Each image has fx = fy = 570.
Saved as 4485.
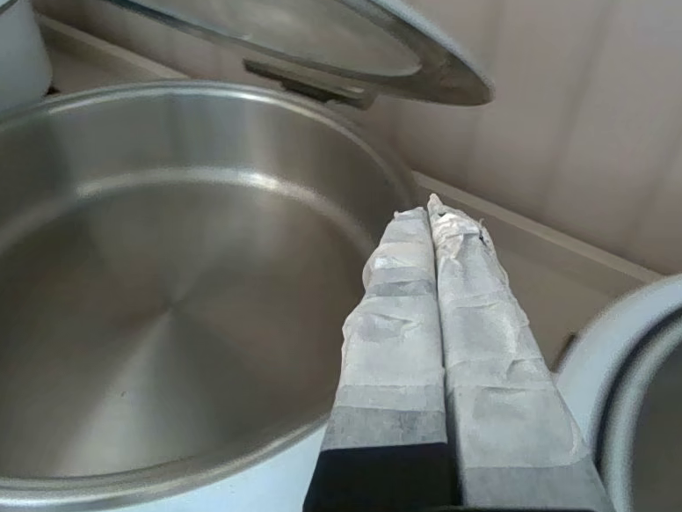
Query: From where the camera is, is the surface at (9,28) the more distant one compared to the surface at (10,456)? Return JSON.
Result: {"answer": true}
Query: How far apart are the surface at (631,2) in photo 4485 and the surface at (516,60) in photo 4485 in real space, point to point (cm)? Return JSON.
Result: {"answer_cm": 7.9}
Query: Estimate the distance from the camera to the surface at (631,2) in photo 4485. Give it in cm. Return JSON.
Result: {"answer_cm": 31.1}
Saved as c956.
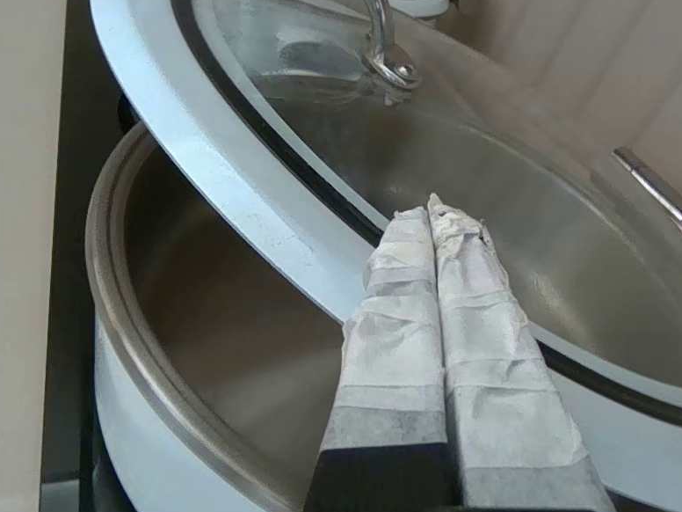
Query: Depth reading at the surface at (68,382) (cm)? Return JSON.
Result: {"answer_cm": 28.9}
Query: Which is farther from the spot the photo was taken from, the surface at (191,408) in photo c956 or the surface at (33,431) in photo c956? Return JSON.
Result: {"answer": "surface at (33,431) in photo c956"}
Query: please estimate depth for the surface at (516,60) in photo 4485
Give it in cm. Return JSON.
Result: {"answer_cm": 37.2}
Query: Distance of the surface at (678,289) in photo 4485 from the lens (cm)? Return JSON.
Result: {"answer_cm": 26.6}
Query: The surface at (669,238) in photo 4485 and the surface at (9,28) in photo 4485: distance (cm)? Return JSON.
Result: {"answer_cm": 54.6}
